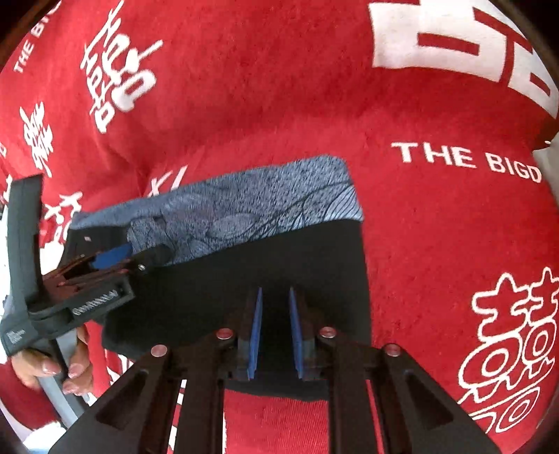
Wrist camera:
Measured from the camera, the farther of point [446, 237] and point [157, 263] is point [157, 263].
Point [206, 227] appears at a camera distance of 158mm.
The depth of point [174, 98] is 175mm.
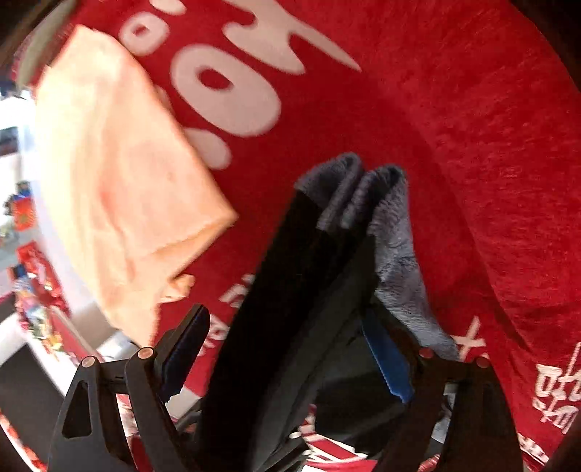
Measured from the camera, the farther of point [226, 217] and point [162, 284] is point [162, 284].
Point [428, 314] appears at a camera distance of 161mm.
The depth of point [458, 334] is 197mm.
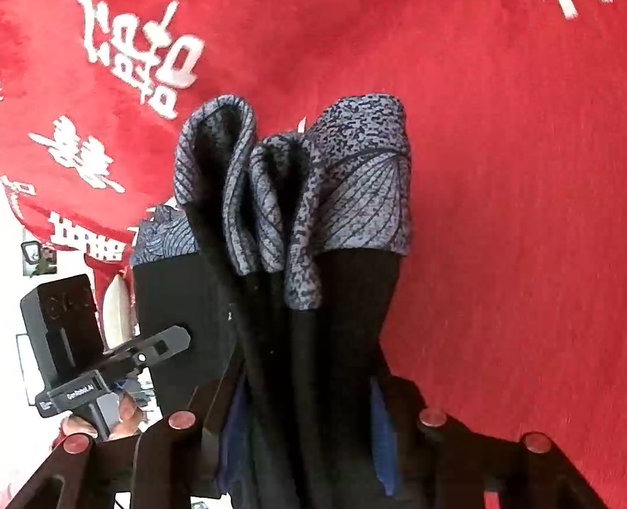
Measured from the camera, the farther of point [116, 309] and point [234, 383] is point [116, 309].
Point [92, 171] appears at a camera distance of 531mm.
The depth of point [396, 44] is 219mm.
